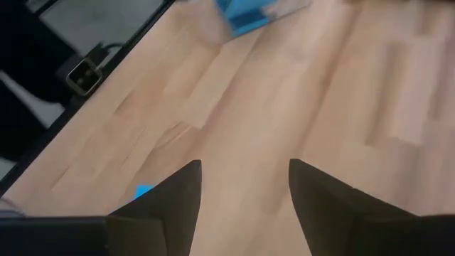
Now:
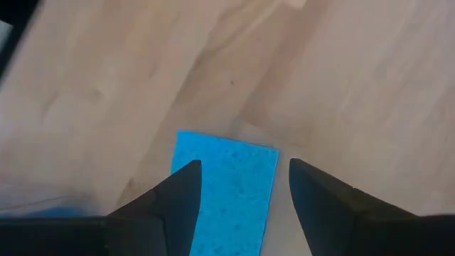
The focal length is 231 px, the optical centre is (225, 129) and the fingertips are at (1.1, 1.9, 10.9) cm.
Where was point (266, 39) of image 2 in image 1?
[185, 142]
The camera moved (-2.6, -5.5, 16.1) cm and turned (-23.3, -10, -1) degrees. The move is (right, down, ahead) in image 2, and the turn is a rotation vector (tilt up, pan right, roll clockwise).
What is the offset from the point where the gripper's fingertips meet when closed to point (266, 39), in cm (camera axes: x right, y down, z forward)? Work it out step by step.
Same point in image 1: (185, 142)
Lens distortion: small
Without the rotation = (185, 142) rotated by (23.3, 10, 1) degrees = (226, 44)
Disparity in x = 226 - 266 = -40 px
Pixels from centre = 226 - 225 = 1 px
Depth = (focal length * move right - pixels from centre * move ahead) / disparity = (231 * (-2.6) - 1 * 16.1) / (-40) = (-600.6 - 16.1) / (-40) = -616.7 / (-40) = 15.4 cm
Right of the camera = (x - centre x) * depth / focal length = (266 - 225) * 15.4 / 231 = 2.7 cm
Down from the camera = (y - centre y) * depth / focal length = (39 - 129) * 15.4 / 231 = -6.0 cm
Offset = (right, down, depth) - fingertips = (2.7, -6.0, 15.4) - (1.1, 1.9, 10.9) = (1.6, -7.9, 4.5) cm
Is that point where the fingertips would close? no
